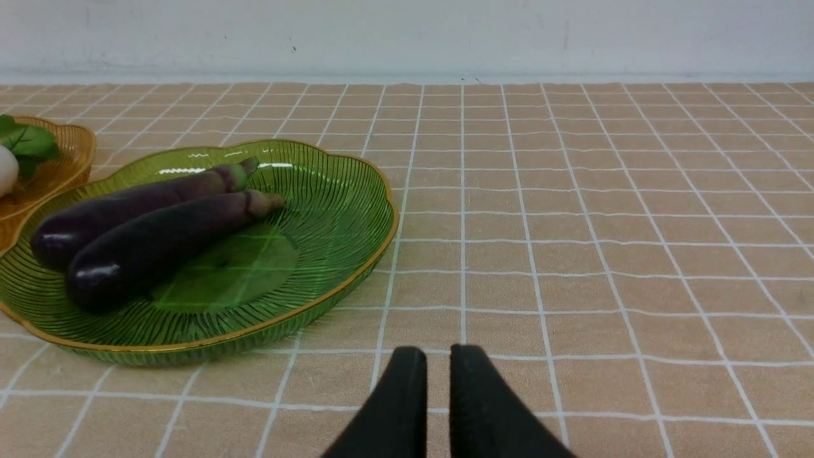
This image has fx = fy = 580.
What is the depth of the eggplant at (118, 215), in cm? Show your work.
Physical size: about 14.6 cm
Edges: (33, 254), (231, 164)
Size in the image = sqrt((231 - 33)^2 + (254 - 164)^2) = 217 px
Depth = focal length * physical size / size in the image = 580 * 14.6 / 217 = 39.0 cm
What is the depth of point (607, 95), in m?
0.67
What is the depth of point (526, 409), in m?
0.09
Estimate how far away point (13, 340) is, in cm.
33.6
